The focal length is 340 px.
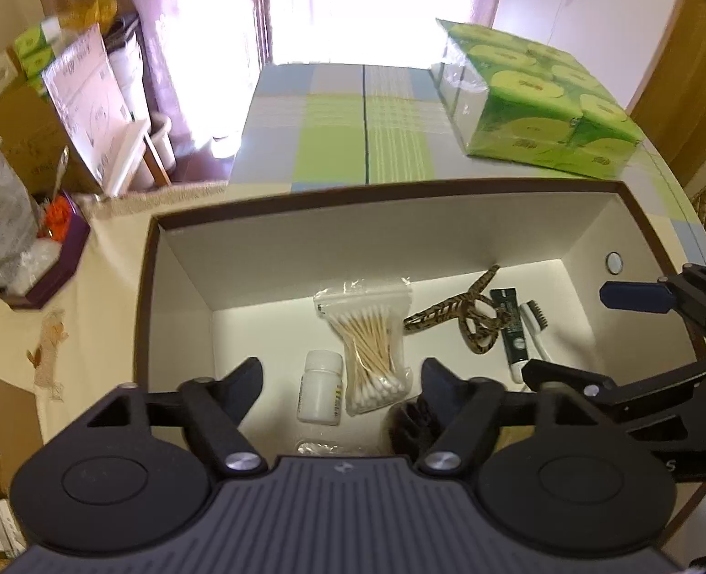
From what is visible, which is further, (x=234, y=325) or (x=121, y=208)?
(x=121, y=208)

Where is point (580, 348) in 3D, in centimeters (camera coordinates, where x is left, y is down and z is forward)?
(-21.1, 5.7, 26.2)

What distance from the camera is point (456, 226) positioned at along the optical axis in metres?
0.220

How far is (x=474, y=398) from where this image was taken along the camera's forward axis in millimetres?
86

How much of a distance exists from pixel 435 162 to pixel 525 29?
0.953 metres

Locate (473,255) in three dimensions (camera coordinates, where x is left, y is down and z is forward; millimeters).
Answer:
(-96, -25, 259)

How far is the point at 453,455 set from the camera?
0.202ft

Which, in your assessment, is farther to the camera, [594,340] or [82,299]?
[82,299]

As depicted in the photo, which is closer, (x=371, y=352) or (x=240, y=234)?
(x=240, y=234)

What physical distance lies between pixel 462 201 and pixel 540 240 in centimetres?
11.6

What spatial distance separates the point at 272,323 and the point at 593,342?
0.293 m

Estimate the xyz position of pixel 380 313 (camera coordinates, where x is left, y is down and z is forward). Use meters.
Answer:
(-0.020, 0.019, 0.244)

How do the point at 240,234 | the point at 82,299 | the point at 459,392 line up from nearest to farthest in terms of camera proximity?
the point at 459,392 < the point at 240,234 < the point at 82,299

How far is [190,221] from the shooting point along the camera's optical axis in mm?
164

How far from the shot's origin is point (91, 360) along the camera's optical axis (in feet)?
1.577

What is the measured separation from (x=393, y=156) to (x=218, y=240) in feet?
0.816

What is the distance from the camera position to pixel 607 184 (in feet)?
0.679

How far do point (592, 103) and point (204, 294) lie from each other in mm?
495

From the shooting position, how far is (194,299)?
8.33 inches

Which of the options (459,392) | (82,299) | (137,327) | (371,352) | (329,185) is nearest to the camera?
(459,392)

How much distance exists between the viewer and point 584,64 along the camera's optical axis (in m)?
0.580

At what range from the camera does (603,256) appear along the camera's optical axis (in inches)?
9.62

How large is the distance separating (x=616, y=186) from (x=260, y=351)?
31.6 cm
